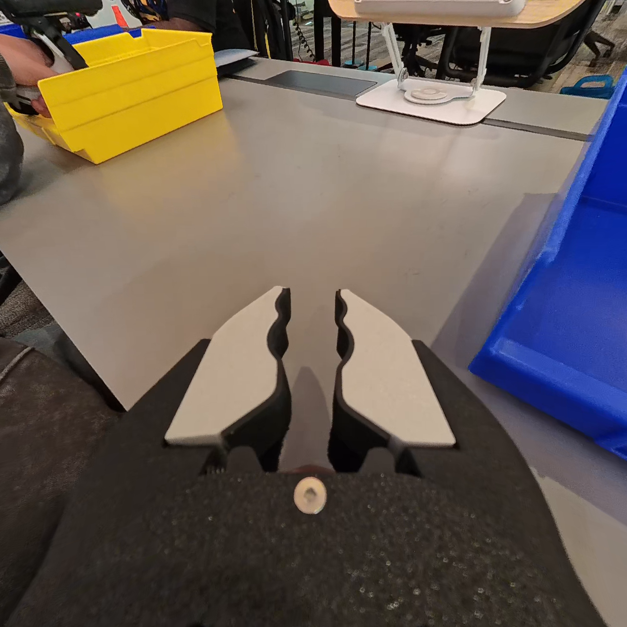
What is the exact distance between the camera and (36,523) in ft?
0.522

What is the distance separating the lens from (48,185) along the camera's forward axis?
380 mm

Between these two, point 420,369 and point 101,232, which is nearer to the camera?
point 420,369

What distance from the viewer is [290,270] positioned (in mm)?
250

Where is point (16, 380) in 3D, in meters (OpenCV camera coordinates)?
(-0.249, 0.056, 0.220)

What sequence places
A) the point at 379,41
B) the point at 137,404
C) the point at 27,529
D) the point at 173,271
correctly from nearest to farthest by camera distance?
the point at 137,404, the point at 27,529, the point at 173,271, the point at 379,41

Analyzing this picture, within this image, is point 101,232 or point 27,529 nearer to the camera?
point 27,529

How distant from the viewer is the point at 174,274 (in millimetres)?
256

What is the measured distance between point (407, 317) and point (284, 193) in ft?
0.731

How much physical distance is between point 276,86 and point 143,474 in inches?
30.48

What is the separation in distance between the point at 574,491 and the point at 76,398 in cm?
35.8

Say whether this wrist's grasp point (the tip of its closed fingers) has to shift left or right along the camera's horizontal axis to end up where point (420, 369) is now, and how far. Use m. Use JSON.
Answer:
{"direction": "right", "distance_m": 0.034}

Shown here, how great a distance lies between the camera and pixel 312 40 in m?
3.045

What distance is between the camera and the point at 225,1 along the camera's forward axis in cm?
101.8

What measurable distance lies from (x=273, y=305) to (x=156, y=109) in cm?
52.2

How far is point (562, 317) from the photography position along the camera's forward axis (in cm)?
19.9

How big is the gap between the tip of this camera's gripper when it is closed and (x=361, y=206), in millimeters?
203

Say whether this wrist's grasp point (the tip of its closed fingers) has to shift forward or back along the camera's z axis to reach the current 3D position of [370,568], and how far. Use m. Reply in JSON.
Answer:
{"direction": "back", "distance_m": 0.102}

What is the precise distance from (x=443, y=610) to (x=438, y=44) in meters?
4.400

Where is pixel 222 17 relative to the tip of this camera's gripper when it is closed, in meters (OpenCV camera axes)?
(-0.358, -1.161, 0.898)

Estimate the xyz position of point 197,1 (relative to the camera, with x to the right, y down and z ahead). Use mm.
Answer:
(-404, -1087, 917)

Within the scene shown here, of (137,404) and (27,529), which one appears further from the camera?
(27,529)

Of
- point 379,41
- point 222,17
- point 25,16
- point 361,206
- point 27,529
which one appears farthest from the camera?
point 379,41

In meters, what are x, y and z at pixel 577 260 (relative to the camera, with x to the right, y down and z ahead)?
(0.232, -0.046, 0.231)

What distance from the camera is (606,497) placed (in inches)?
5.37

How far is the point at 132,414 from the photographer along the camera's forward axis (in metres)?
0.067

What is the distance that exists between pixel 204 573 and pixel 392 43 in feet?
2.111
